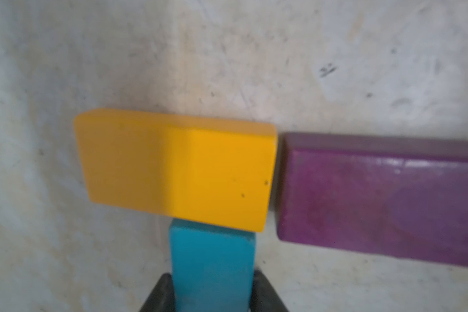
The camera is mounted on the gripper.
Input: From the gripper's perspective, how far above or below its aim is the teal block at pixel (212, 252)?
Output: up by 2.9 centimetres
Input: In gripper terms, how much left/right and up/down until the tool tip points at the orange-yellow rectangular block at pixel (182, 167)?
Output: left by 0.6 centimetres, up by 5.8 centimetres
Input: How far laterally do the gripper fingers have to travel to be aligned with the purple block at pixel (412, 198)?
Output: right by 5.0 centimetres
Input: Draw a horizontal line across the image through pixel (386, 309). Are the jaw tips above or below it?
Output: above
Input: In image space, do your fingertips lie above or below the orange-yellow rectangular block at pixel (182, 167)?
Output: below
